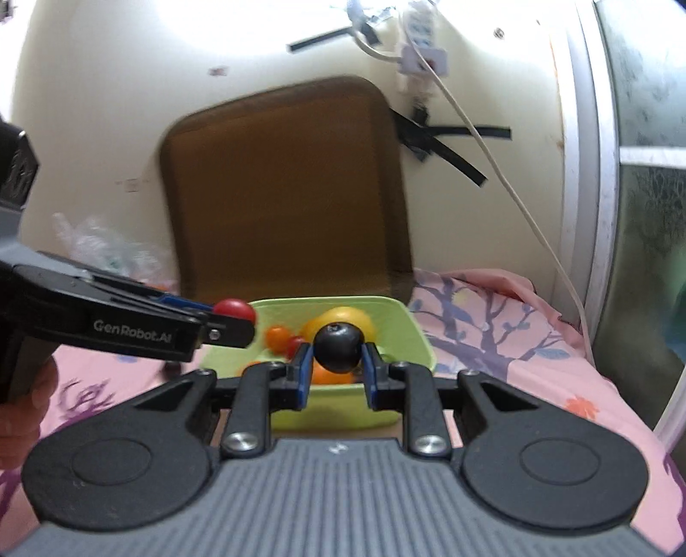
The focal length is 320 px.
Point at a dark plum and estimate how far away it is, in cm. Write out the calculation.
Pixel: (339, 341)
Edge pixels: (338, 322), (338, 374)
Span in the image = 374 - 322 = 52 px
Physical span: about 2.3 cm
Distance = focal length * physical span / span in the image = 320 * 2.3 / 52 = 14.2 cm
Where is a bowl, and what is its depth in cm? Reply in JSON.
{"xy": [411, 343], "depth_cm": 26.2}
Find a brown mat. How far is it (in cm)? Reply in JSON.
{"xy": [283, 189], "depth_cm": 44.5}
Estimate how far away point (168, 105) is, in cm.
44.3
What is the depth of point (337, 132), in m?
0.414
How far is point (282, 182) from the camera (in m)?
0.443
